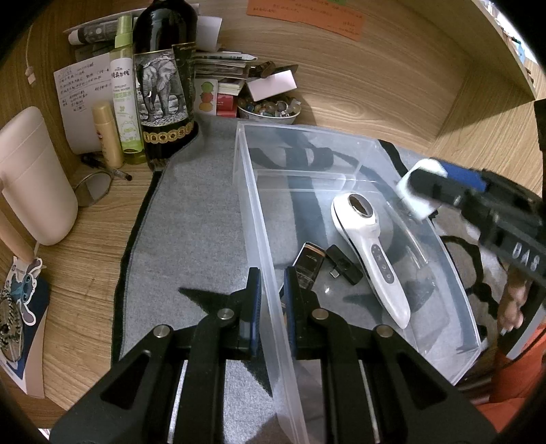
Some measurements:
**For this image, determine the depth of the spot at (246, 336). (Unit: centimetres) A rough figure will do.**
The camera is 7cm from the spot at (246, 336).

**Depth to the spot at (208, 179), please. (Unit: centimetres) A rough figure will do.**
I'd say 23cm.

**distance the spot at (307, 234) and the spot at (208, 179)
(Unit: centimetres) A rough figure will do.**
Best guess: 13cm.

